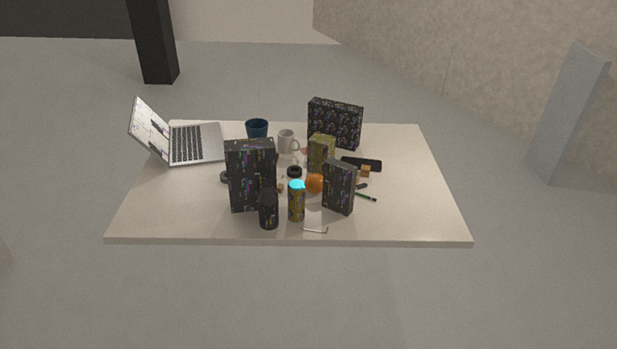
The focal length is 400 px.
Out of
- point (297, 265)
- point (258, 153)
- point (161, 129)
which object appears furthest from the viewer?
point (297, 265)

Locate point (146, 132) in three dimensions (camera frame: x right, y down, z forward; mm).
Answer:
(-581, -150, 1425)

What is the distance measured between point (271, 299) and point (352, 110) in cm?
116.3

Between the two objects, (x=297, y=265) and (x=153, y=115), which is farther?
(x=297, y=265)

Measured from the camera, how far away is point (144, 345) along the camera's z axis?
6.177ft

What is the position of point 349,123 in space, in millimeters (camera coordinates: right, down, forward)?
(155, -191, 1499)

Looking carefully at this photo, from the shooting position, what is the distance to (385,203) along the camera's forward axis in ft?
4.291

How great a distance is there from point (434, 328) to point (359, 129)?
1147 millimetres

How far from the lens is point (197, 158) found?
1.472 m

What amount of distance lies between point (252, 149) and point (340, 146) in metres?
0.528

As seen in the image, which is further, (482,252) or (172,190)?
(482,252)

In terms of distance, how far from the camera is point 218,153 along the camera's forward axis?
1.501 metres

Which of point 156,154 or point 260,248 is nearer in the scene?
point 156,154

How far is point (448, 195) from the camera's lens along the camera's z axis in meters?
1.348

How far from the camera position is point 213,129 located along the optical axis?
1653 mm

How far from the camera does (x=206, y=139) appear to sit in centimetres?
158.5

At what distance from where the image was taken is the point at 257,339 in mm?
1925

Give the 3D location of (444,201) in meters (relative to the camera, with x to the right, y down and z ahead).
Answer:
(0.453, 0.089, 1.325)

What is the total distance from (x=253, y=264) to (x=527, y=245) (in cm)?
170.8

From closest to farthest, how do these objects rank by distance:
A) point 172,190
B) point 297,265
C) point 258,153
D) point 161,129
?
point 258,153, point 172,190, point 161,129, point 297,265

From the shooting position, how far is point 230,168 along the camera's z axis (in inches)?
45.18

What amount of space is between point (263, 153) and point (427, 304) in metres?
1.447

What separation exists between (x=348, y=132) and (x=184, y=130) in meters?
0.673
